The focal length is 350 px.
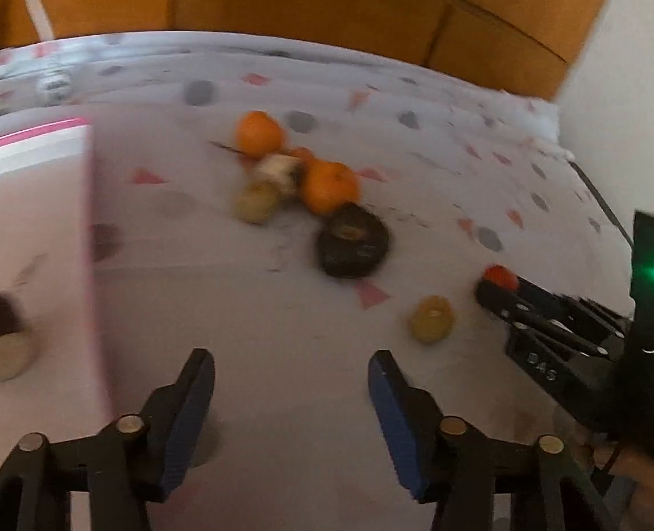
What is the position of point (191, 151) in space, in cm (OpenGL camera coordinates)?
(-10.0, 8.7, -23.9)

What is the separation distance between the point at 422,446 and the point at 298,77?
0.390 meters

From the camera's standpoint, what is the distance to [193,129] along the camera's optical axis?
254 mm

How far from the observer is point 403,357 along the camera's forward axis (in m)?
0.187

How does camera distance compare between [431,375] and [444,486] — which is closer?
[444,486]

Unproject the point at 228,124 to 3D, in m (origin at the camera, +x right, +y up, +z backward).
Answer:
(-0.082, 0.120, -0.272)

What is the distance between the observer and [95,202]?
0.183m

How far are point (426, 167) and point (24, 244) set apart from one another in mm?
337

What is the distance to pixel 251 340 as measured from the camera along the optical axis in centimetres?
16.6

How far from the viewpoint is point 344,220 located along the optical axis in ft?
0.676

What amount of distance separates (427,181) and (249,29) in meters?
0.304

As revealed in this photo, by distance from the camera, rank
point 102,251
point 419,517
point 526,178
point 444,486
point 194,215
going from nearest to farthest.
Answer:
1. point 444,486
2. point 419,517
3. point 102,251
4. point 194,215
5. point 526,178

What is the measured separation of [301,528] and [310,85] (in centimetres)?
34.8

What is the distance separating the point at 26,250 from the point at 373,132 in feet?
1.034

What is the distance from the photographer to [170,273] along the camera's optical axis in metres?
0.173

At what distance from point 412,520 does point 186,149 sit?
27.7 centimetres

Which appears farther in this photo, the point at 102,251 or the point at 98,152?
the point at 98,152

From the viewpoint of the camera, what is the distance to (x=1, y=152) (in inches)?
6.32

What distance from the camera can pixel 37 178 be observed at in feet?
0.577

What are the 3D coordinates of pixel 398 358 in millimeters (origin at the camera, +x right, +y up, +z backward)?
(40, -51, -185)

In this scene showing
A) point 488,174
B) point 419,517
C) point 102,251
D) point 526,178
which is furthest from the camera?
point 526,178

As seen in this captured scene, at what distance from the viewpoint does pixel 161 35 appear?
0.316 m

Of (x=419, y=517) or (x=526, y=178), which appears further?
(x=526, y=178)
